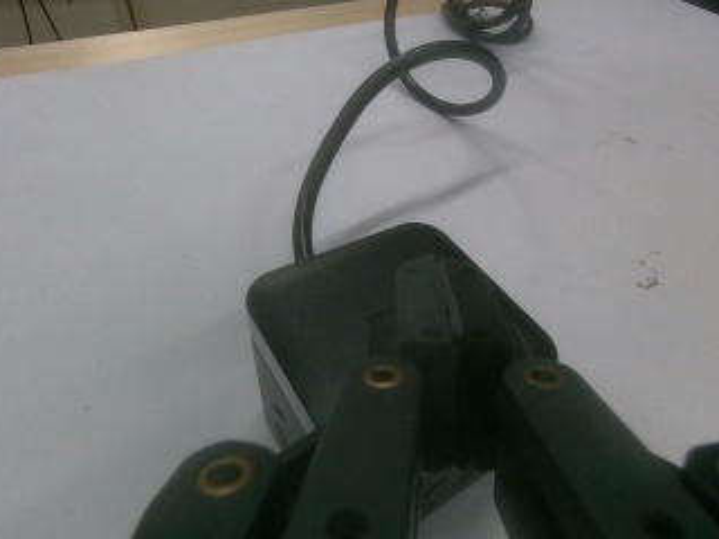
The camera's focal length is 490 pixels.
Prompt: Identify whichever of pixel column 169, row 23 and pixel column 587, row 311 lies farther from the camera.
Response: Pixel column 169, row 23

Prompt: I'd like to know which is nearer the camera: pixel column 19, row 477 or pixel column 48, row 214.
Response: Pixel column 19, row 477

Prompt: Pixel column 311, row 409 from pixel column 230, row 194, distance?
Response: 17.6 centimeters

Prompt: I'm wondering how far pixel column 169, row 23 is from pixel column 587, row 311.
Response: 146.2 centimeters

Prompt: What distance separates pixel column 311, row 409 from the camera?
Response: 8.4 centimeters

